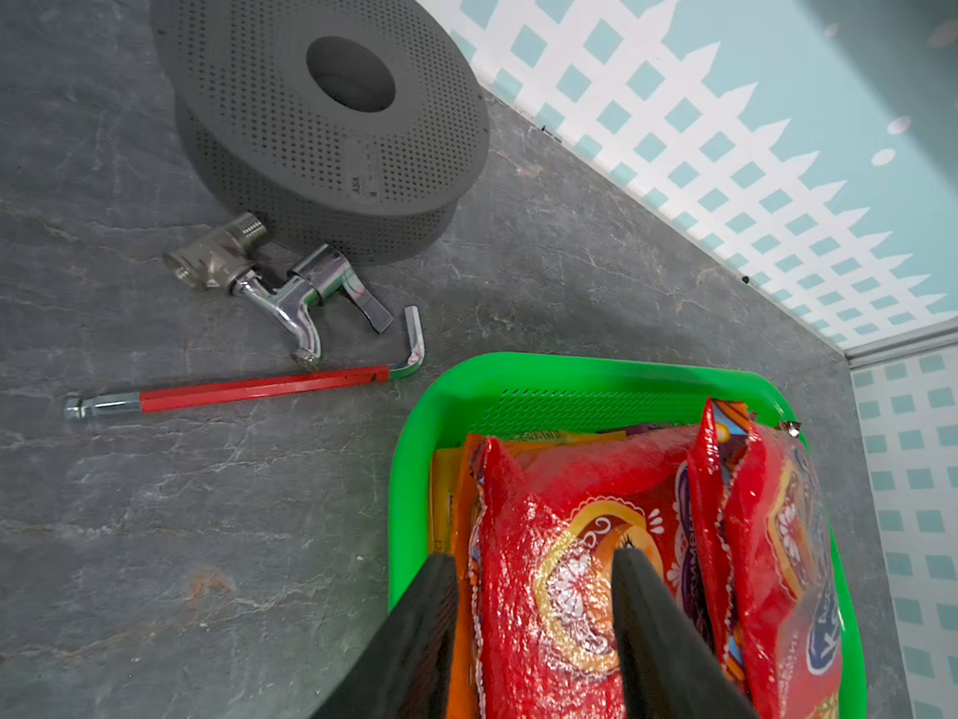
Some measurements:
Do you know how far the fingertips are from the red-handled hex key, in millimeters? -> 231 millimetres.
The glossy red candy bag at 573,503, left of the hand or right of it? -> Right.
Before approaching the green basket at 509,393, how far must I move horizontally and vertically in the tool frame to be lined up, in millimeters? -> 11 millimetres left / 42 millimetres down.
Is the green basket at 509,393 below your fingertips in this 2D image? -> No.
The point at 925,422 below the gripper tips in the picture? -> No.
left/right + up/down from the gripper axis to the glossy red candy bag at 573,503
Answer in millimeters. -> 21 millimetres right / 54 millimetres down.
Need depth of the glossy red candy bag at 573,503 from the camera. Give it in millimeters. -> 185 millimetres.
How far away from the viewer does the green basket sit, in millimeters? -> 240 millimetres.
